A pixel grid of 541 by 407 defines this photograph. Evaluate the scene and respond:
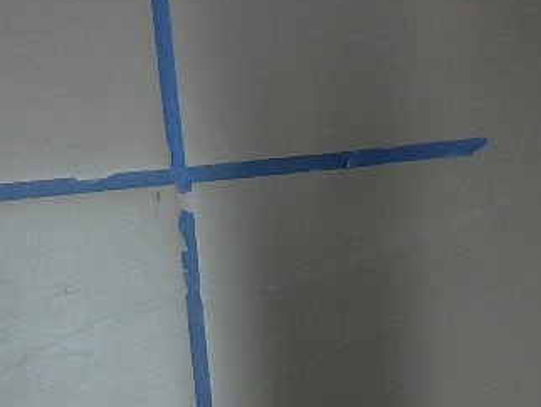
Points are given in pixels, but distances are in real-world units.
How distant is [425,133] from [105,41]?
0.654 feet

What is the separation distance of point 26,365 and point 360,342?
0.21 meters

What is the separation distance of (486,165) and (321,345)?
0.489 ft

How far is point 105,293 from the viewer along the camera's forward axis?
478mm

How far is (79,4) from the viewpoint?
461 mm

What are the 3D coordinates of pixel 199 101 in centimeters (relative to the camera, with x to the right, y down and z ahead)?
(-4.3, -6.1, 47.1)

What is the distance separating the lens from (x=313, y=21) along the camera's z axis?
0.47 metres

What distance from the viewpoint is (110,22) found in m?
0.46

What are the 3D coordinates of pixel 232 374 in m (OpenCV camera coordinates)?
(-0.024, 0.108, 0.488)

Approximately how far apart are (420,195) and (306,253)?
0.254 ft

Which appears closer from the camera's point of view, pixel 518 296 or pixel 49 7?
pixel 49 7

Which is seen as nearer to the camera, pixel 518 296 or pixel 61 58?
pixel 61 58

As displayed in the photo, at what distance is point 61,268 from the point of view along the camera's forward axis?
0.47 m

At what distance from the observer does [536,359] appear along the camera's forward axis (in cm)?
49.9

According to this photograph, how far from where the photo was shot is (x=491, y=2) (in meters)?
0.48

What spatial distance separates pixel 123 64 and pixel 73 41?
32mm

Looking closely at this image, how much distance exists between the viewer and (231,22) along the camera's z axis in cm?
46.8

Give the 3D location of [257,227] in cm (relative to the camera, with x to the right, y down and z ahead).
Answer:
(-0.8, 1.5, 48.0)

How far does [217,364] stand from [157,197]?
112 millimetres

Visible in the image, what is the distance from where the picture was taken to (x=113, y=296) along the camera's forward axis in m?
0.48
